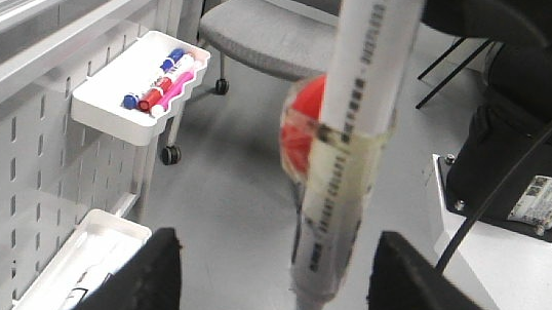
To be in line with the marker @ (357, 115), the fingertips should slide 15 mm to the right.
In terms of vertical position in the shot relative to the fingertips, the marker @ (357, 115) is further up.
